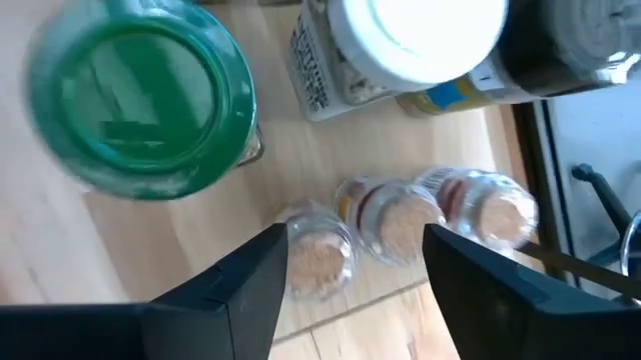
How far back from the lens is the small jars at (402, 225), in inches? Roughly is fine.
Roughly 6 in
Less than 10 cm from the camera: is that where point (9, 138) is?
Nope
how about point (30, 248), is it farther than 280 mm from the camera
Nope
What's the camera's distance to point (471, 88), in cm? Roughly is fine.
Roughly 14 cm
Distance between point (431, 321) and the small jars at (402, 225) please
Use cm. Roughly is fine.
Roughly 17 cm
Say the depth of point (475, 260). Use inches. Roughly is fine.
Roughly 3 in
